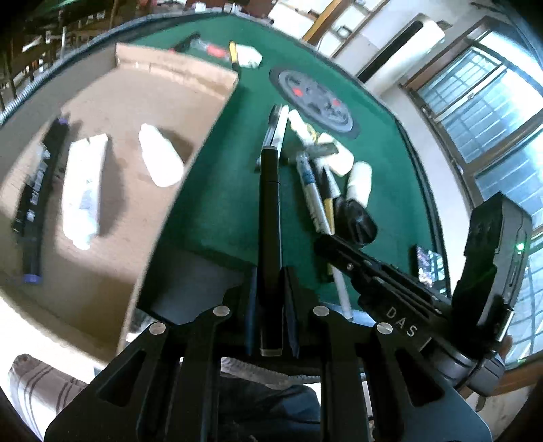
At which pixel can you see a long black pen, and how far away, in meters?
(269, 218), 0.131 meters

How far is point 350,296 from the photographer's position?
0.208 metres

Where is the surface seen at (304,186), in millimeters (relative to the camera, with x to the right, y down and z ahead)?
(39, -41, 231)

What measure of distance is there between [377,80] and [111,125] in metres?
2.330

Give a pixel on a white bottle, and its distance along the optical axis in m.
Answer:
(158, 160), 0.135 m

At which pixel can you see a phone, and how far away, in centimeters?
(428, 264), 31.9 centimeters

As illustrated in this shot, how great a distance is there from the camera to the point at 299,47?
551mm

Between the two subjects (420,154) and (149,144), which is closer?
(149,144)

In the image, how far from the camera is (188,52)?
25.7 centimetres

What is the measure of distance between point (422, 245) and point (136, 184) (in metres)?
0.489

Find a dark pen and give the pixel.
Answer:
(37, 201)

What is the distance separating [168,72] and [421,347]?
35.6cm

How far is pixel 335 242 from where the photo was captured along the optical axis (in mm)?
160

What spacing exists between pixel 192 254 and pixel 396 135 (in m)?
0.736

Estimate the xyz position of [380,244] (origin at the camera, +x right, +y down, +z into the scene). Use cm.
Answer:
(16.3, 3.1, 27.5)

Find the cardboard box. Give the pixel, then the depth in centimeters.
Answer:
(143, 245), 12.6 centimeters

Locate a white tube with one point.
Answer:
(83,194)

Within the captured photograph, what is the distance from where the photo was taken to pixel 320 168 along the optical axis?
0.250m

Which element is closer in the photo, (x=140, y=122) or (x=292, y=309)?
(x=292, y=309)

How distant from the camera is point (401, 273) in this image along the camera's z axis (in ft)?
0.507

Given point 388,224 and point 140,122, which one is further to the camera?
point 388,224

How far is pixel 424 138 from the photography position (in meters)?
1.225

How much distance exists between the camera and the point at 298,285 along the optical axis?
98 mm
